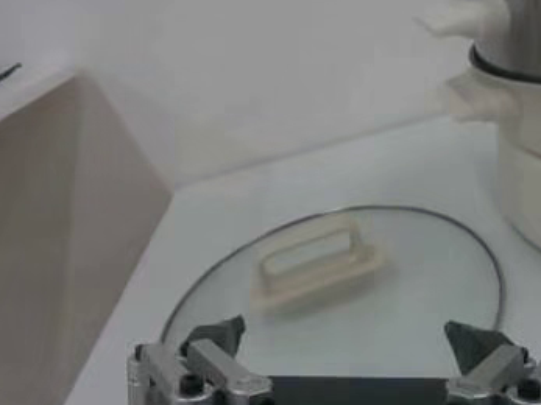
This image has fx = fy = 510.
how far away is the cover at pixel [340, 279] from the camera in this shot About 393 millimeters.
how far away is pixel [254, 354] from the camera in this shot About 400 millimeters.
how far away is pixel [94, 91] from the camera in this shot About 722 millimeters.
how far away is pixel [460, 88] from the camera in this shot About 374 millimeters.
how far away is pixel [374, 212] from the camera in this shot About 518 millimeters.
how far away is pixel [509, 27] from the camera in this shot About 302 millimeters.
